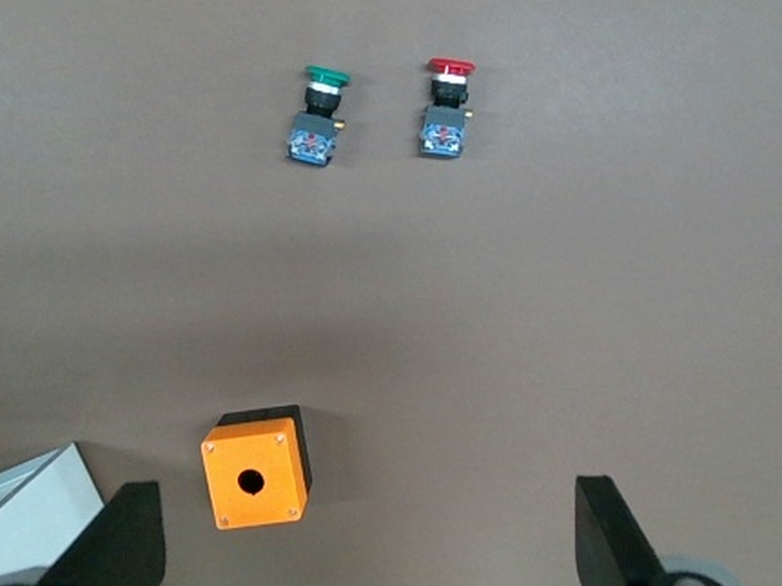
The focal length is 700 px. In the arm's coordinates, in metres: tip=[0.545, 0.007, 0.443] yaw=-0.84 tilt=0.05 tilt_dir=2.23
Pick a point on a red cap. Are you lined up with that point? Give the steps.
Red cap: pixel (450, 68)
Going straight down, the gripper lands at: (423, 245)
Offset right in the picture ≈ 0.025 m
Offset up in the picture ≈ 0.147 m
Picture right, in the arm's axes = (cos(yaw), sin(yaw)) = (cos(-0.84), sin(-0.84)) = (0.667, -0.745)
Picture up, in the arm's axes = (-sin(yaw), cos(yaw)) = (0.745, 0.667)
Move = offset right * picture right + offset up * picture up = 0.025 * (0.667, -0.745) + 0.147 * (0.745, 0.667) = (0.126, 0.079) m
Goal = tip + move = (0.545, 0.007) + (0.126, 0.079) = (0.671, 0.086) m
Distance to move = sqrt(0.126^2 + 0.079^2) = 0.149 m
Lined up (within 0.02 m)? 0.149 >= 0.02, so no
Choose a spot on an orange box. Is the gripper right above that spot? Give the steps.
Orange box: pixel (256, 463)
Going straight down, the gripper lands at: (423, 245)
Offset right in the picture ≈ -0.139 m
Offset up in the picture ≈ -0.173 m
Picture right, in the arm's axes = (cos(yaw), sin(yaw)) = (cos(-0.84), sin(-0.84)) = (0.667, -0.745)
Picture up, in the arm's axes = (-sin(yaw), cos(yaw)) = (0.745, 0.667)
Move = offset right * picture right + offset up * picture up = -0.139 * (0.667, -0.745) + (-0.173) * (0.745, 0.667) = (-0.222, -0.012) m
Goal = tip + move = (0.545, 0.007) + (-0.222, -0.012) = (0.323, -0.005) m
Distance to move = sqrt((-0.222)^2 + (-0.012)^2) = 0.222 m
Lined up (within 0.02 m)? 0.222 >= 0.02, so no
